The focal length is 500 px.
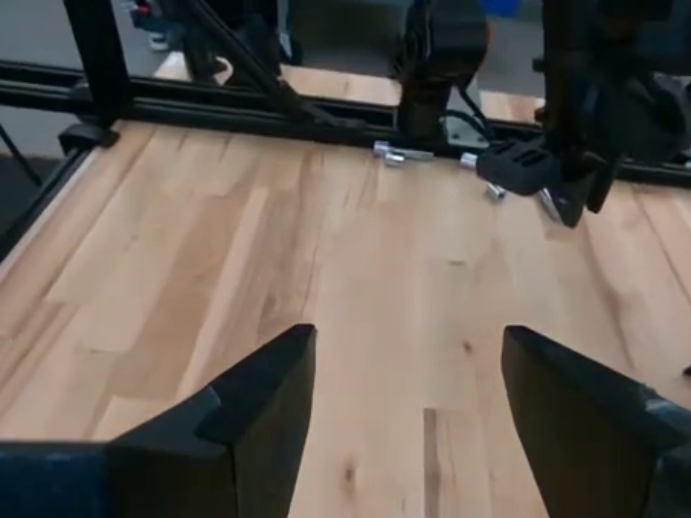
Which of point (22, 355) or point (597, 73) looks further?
point (22, 355)

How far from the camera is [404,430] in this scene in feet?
1.15

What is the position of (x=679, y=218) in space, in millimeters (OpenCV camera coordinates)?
(382, -46, 545)

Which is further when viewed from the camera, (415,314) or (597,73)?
(415,314)

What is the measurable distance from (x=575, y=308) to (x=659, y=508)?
0.42 metres

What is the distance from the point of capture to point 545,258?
484 millimetres

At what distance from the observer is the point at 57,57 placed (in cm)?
220.7

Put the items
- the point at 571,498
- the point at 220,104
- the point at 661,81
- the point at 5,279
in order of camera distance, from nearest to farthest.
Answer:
the point at 571,498
the point at 661,81
the point at 5,279
the point at 220,104

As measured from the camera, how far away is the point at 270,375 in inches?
3.07

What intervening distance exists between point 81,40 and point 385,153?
343 millimetres

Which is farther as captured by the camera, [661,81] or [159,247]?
[159,247]

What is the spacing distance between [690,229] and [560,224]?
0.15 metres

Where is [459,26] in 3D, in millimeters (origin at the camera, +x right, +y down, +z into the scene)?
(112, -228, 476)

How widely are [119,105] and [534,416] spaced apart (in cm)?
60.8

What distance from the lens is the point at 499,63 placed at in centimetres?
262.4

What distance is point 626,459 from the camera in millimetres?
64

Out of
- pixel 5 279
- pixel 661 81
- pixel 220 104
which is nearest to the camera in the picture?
pixel 661 81

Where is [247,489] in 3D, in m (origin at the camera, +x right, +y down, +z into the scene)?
(-0.012, 0.029, 0.063)

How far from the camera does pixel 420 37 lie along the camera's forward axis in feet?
1.60

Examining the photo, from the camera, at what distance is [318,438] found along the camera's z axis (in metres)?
0.34

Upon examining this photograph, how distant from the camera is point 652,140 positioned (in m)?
0.31

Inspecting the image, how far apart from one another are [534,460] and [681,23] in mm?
270

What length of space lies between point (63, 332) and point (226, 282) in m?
0.13
